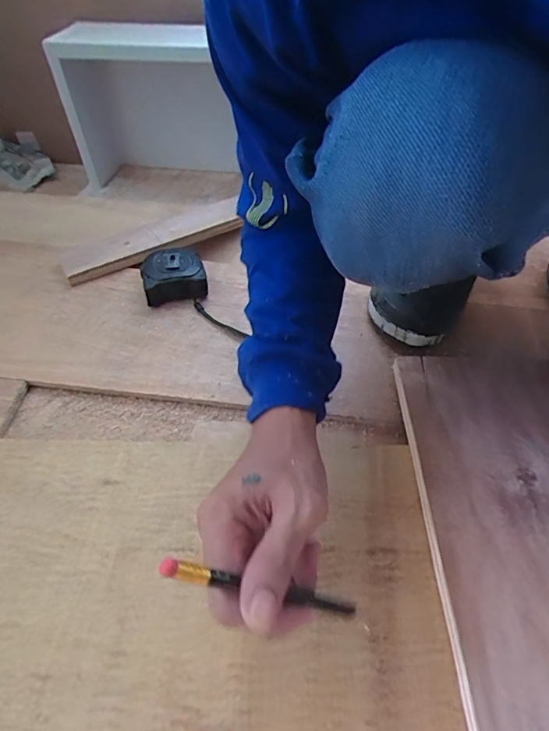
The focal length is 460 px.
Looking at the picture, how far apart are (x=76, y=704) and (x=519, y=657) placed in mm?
322

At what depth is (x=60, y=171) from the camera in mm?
1039

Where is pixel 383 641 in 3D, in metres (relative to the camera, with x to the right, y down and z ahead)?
(0.084, 0.215, 0.356)

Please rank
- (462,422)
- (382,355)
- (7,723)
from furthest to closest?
(382,355) → (462,422) → (7,723)

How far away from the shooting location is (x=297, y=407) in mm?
320

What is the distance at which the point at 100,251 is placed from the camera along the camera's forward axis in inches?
26.31

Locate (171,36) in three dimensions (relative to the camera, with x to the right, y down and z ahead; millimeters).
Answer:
(-206, -655, 912)

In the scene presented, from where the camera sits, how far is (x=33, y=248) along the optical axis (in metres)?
0.708

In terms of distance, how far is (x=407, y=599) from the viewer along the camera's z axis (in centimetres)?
37.5

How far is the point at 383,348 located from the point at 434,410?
0.429 ft

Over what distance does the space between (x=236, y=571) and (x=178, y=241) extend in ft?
1.794

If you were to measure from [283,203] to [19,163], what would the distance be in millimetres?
915

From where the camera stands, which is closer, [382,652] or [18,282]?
[382,652]

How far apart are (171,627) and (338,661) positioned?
131 mm

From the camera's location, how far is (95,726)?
12.53 inches

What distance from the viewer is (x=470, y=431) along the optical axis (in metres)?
0.456

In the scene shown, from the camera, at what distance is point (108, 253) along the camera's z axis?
66.3 centimetres

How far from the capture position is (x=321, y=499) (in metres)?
0.265

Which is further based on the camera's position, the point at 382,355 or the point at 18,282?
the point at 18,282

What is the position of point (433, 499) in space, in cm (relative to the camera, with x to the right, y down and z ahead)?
(14.3, 12.0, 41.0)

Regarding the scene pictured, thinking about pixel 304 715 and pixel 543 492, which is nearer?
pixel 304 715

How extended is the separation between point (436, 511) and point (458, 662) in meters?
0.112

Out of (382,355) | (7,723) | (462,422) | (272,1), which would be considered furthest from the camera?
(382,355)
